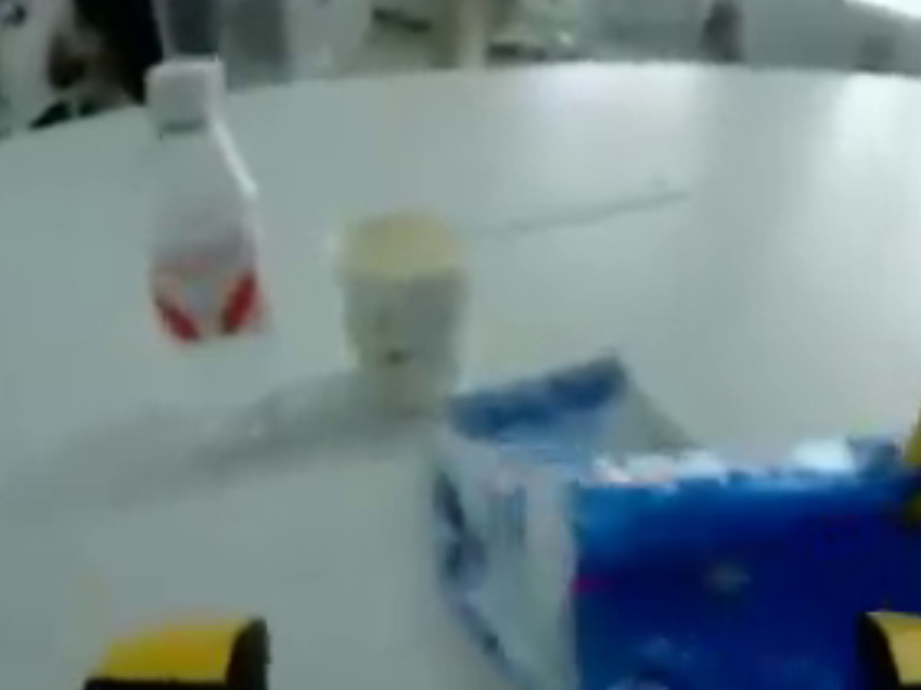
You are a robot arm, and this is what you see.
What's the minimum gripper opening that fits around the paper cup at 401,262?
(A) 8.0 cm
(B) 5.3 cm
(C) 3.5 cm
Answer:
B
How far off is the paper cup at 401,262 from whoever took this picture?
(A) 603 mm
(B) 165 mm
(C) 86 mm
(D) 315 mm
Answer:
D
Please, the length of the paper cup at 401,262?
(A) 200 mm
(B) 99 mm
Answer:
B
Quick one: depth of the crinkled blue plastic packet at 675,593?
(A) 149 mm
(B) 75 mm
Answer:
A
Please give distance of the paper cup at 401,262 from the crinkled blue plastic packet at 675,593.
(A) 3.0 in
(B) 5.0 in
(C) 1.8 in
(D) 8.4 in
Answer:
D
